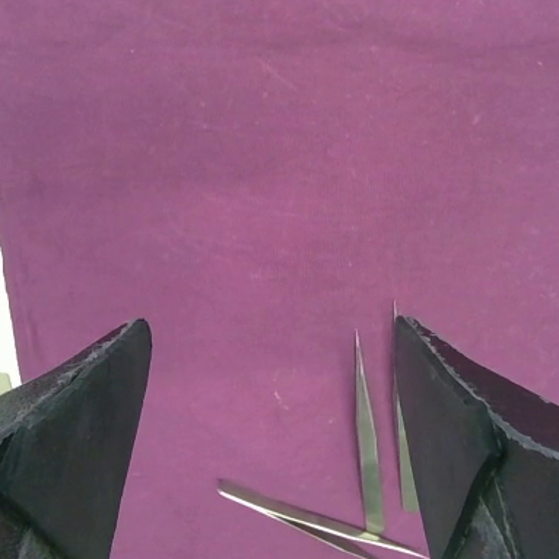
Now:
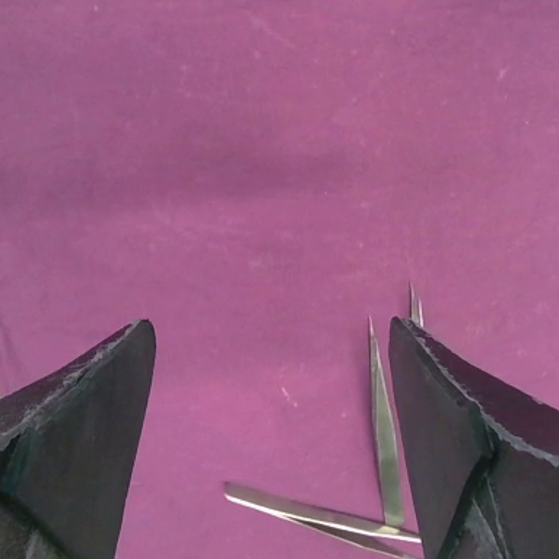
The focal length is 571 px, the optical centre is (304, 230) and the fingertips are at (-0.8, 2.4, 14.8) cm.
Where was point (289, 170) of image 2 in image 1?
[289, 194]
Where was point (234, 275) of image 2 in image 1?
[236, 285]
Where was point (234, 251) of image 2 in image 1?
[237, 264]
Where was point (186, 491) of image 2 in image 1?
[182, 484]
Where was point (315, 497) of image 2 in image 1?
[302, 499]
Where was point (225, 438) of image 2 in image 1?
[221, 436]
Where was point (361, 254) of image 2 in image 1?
[349, 273]
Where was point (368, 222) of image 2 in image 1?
[356, 244]
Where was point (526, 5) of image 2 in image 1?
[497, 62]
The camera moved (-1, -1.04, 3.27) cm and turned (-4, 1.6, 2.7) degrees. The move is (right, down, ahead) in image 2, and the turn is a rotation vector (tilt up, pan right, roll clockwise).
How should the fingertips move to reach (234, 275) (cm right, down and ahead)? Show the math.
Same point in image 1: (236, 285)
Lens distortion: small
Corrected for the turn = (236, 285) rotated by (4, -1.6, -2.7) degrees = (222, 249)
Shift in y = 249 − 275 = -26 px
Pixels from centre = 249 − 230 = 19 px
Depth = (focal length × move down − pixels from centre × move ahead) ÷ shift = (571 × (-1.04) − 19 × 3.27) ÷ (-26) = (-593.84 − 62.13) ÷ (-26) = -655.97 ÷ (-26) = 25.2 cm
Right of the camera = (x − centre x) × depth ÷ focal length = (234 − 304) × 25.2 ÷ 571 = -3.1 cm
Down from the camera = (y − centre y) × depth ÷ focal length = (275 − 230) × 25.2 ÷ 571 = 2.0 cm
From the fingertips = (right, down, depth) − fingertips = (-3.1, 2.0, 25.2) − (-0.8, 2.4, 14.8) = (-2.3, -0.4, 10.4) cm
Between the fingers? no
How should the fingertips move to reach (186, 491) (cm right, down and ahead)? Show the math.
Same point in image 1: (182, 484)
Lens distortion: small
Corrected for the turn = (182, 484) rotated by (4, -1.6, -2.7) degrees = (180, 445)
Shift in y = 445 − 491 = -46 px
Pixels from centre = 445 − 230 = 215 px
Depth = (focal length × move down − pixels from centre × move ahead) ÷ shift = (571 × (-1.04) − 215 × 3.27) ÷ (-46) = (-593.84 − 703.05) ÷ (-46) = -1296.89 ÷ (-46) = 28.2 cm
Right of the camera = (x − centre x) × depth ÷ focal length = (186 − 304) × 28.2 ÷ 571 = -5.8 cm
Down from the camera = (y − centre y) × depth ÷ focal length = (491 − 230) × 28.2 ÷ 571 = 12.9 cm
From the fingertips = (right, down, depth) − fingertips = (-5.8, 12.9, 28.2) − (-0.8, 2.4, 14.8) = (-5.0, 10.5, 13.4) cm
Between the fingers? no
